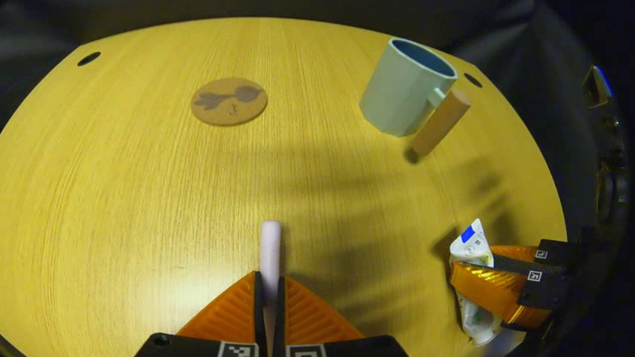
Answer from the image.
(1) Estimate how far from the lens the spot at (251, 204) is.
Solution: Roughly 172 mm from the viewpoint.
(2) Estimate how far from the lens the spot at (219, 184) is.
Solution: Roughly 174 mm from the viewpoint.
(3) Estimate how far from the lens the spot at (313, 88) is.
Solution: Roughly 255 mm from the viewpoint.
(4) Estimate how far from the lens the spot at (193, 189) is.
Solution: Roughly 167 mm from the viewpoint.
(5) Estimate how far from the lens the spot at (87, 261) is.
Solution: Roughly 109 mm from the viewpoint.
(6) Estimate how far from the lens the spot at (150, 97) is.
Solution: Roughly 205 mm from the viewpoint.
